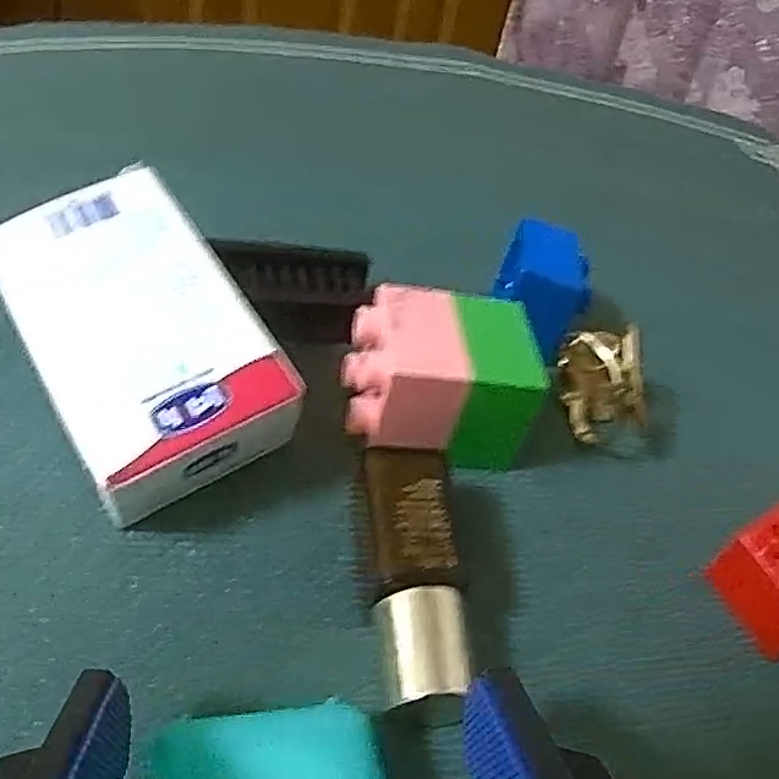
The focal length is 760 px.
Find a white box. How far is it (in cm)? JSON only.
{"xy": [170, 387], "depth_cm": 15.5}
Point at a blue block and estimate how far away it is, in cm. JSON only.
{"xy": [544, 270], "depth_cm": 19.7}
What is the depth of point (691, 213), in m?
0.32
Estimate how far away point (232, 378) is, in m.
0.16
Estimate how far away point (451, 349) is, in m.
0.17
